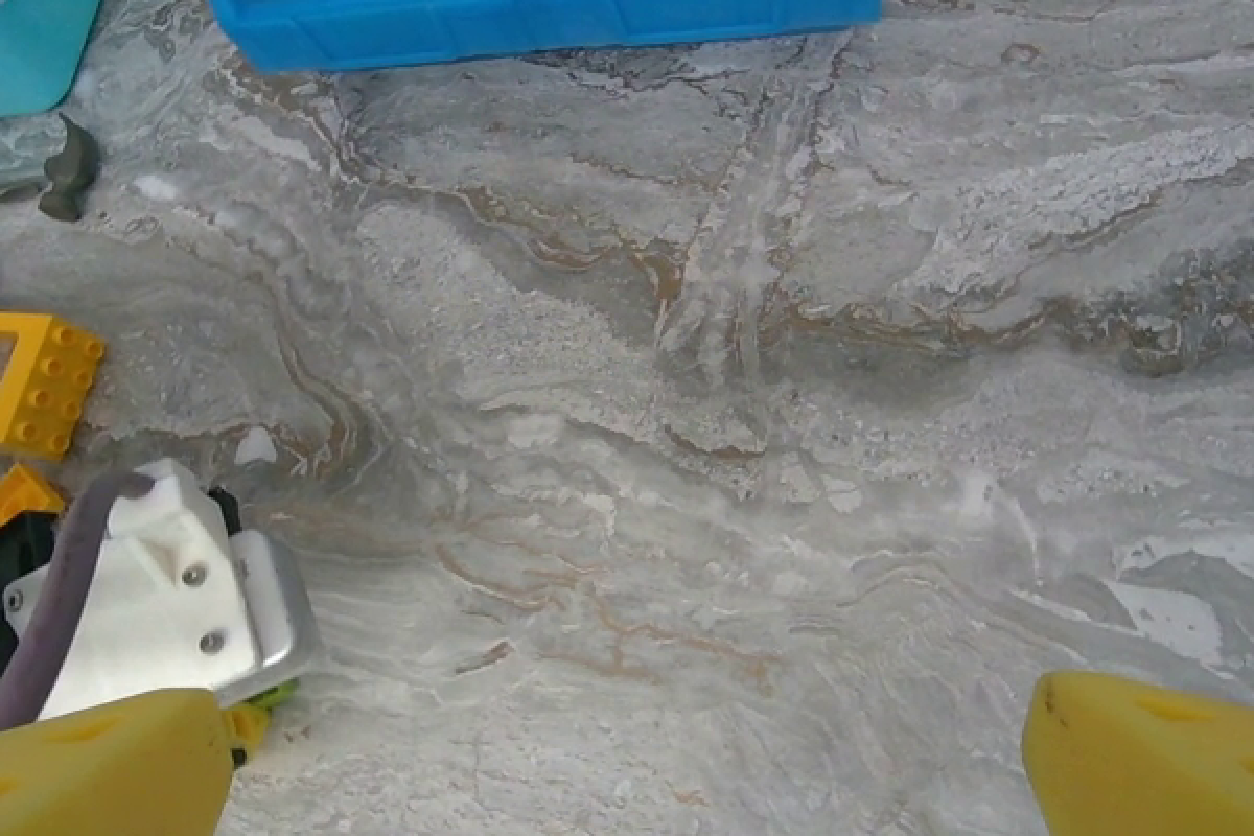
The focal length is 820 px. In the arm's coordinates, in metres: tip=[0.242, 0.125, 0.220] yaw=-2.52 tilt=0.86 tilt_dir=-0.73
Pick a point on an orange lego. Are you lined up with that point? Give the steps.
Orange lego: pixel (36, 408)
Where the gripper would land, going straight down: (779, 735)
Gap right in the image ≈ -0.324 m
Gap up in the image ≈ 0.149 m
Image right, in the arm's axes = (cos(yaw), sin(yaw)) = (cos(-2.52), sin(-2.52)) = (-0.813, -0.582)
Image up, in the arm's axes = (-sin(yaw), cos(yaw)) = (0.582, -0.813)
Move = gap right × image right + gap up × image up = -0.324 × (-0.813, -0.582) + 0.149 × (0.582, -0.813) = (0.350, 0.067) m
New position = tip + move = (0.242, 0.125) + (0.350, 0.067) = (0.592, 0.192) m
Distance to move = √(0.350² + 0.067²) = 0.356 m
Lined up (within 0.02 m)? 0.356 ≥ 0.02, so no
